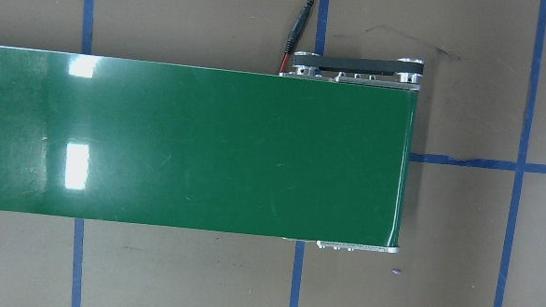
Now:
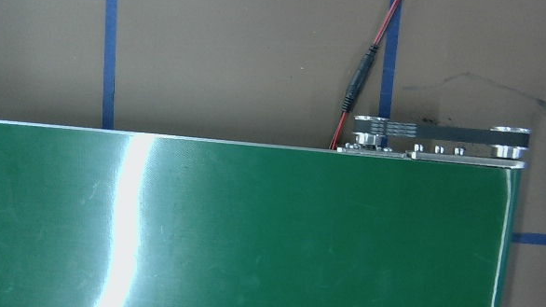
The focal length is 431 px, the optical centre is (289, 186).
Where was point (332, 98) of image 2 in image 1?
[276, 42]
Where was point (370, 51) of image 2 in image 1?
[307, 4]
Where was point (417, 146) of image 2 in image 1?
[341, 73]
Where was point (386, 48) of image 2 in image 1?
[320, 3]
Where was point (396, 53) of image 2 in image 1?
[327, 7]
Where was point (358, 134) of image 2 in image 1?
[296, 67]
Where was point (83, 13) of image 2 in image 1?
out of view
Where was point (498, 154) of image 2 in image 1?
[401, 80]
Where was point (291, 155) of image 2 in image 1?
[242, 77]
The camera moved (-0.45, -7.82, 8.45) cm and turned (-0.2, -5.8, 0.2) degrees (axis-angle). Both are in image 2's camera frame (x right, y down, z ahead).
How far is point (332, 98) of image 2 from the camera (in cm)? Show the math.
Same point in image 1: (276, 42)
Lens distortion: small
Without the rotation = (276, 42) rotated by (0.2, 5.8, -0.2) degrees = (319, 40)
Disparity in y = 40 − 98 = -58 px
Pixels from centre = 40 − 186 = -146 px
Depth = (focal length × move down − pixels from centre × move ahead) ÷ disparity = (431 × (-7.82) − (-146) × 8.45) ÷ (-58) = (-3370.42 − (-1233.7)) ÷ (-58) = -2136.72 ÷ (-58) = 36.8 cm
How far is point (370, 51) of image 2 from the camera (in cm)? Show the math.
Same point in image 1: (307, 4)
Lens distortion: small
Without the rotation = (307, 4) rotated by (0.2, 5.8, -0.2) degrees = (350, 0)
Disparity in y = 0 − 51 = -51 px
Pixels from centre = 0 − 186 = -186 px
Depth = (focal length × move down − pixels from centre × move ahead) ÷ disparity = (431 × (-7.82) − (-186) × 8.45) ÷ (-51) = (-3370.42 − (-1571.7)) ÷ (-51) = -1798.72 ÷ (-51) = 35.3 cm
